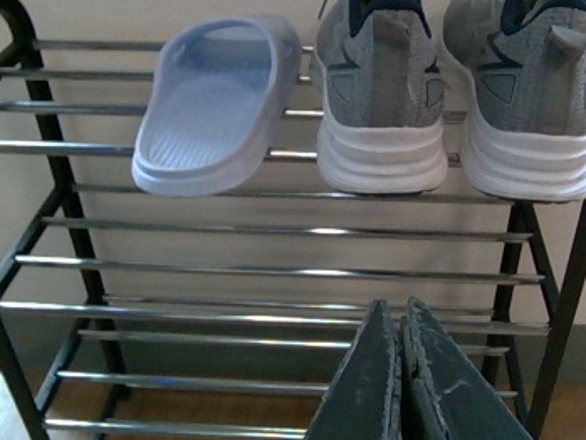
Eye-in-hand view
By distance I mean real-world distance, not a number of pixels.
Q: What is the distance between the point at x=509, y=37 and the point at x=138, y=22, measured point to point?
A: About 38.0 centimeters.
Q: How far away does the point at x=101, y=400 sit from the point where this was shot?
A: About 94.3 centimeters.
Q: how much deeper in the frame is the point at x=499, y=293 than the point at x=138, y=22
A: About 11.6 centimeters.
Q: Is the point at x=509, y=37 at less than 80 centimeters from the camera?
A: Yes.
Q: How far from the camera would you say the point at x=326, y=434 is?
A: About 7.2 centimeters.
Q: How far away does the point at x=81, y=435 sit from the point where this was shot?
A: About 89.5 centimeters.
